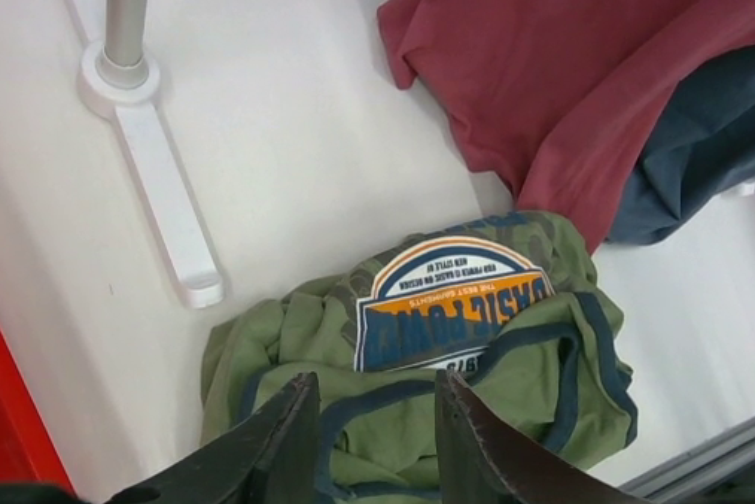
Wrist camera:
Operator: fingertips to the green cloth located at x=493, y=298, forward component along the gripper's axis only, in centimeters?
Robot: About 22 centimeters along the axis.
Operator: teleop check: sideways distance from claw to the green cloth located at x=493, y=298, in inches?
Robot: About 4 inches right, I think.
